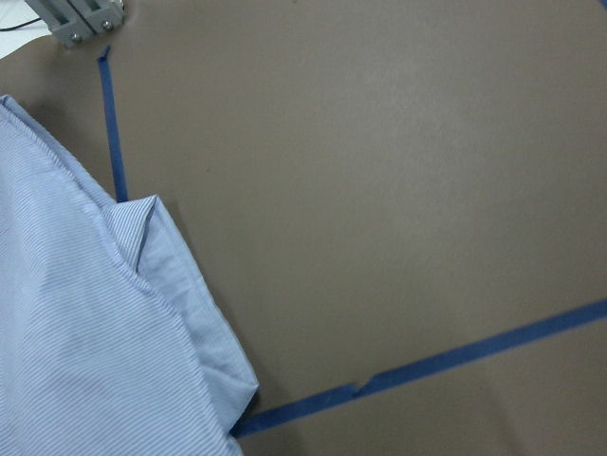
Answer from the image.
Operator: If you measured from the camera, would point (x=147, y=188) or point (x=563, y=390) be closer?
Robot: point (x=563, y=390)
Operator: What is the distance between the camera and point (x=13, y=432) (cm)? Leave out the unit.
Robot: 28.2
Operator: how far away is point (x=372, y=190) from the camera in this shot
(Unit: cm) Leave out the unit.
Robot: 30.9
Operator: Which is closer to the camera if you compare point (x=260, y=26) and point (x=178, y=220)?
Robot: point (x=178, y=220)
Operator: Compute the depth of point (x=337, y=84) in camera coordinates. (Unit: cm) Leave out the unit.
Robot: 34.8
